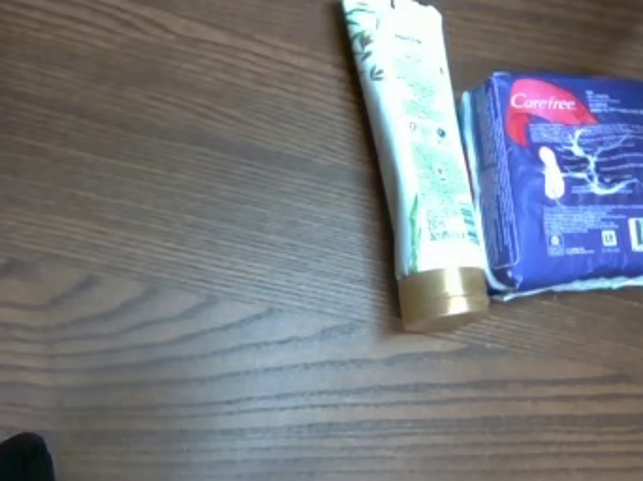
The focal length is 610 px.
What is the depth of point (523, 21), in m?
0.43
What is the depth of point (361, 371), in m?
0.34
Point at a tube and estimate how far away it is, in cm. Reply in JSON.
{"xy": [395, 27], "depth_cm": 36.6}
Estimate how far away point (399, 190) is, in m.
0.33
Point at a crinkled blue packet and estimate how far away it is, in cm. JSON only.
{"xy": [576, 177], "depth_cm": 34.1}
